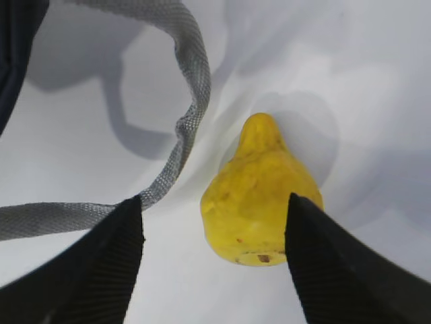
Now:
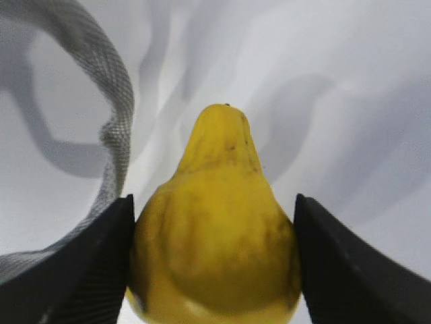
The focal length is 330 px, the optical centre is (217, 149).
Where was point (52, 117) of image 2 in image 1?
[129, 106]
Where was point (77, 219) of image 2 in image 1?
[127, 192]
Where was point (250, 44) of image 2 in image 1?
[297, 83]
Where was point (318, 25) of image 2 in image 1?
[352, 79]
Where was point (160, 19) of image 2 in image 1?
[232, 49]
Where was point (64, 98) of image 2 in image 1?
[143, 94]
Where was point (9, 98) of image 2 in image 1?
[100, 84]
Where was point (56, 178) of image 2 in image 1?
[119, 155]
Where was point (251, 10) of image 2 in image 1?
[303, 57]
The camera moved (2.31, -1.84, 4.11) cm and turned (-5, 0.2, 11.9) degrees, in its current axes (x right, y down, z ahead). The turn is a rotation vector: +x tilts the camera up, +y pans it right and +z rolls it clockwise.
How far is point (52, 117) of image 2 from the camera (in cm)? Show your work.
Match in image 1: (129, 106)
Lens distortion: small
Corrected for the turn = (129, 106) rotated by (5, -0.2, -11.9) degrees = (117, 96)
Disparity in x = 117 - 52 = 65 px
Pixels from centre = 117 - 217 = -100 px
Depth = (focal length · move right - pixels from centre · move ahead) / disparity = (330 · 2.31 - (-100) · 4.11) / 65 = (762.3 - (-411)) / 65 = 1173.3 / 65 = 18.1 cm
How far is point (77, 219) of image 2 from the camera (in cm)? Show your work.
Match in image 1: (127, 192)
Lens distortion: small
Corrected for the turn = (127, 192) rotated by (5, -0.2, -11.9) degrees = (134, 181)
Disparity in x = 134 - 77 = 57 px
Pixels from centre = 134 - 217 = -83 px
Depth = (focal length · move right - pixels from centre · move ahead) / disparity = (330 · 2.31 - (-83) · 4.11) / 57 = (762.3 - (-341.13)) / 57 = 1103.43 / 57 = 19.4 cm
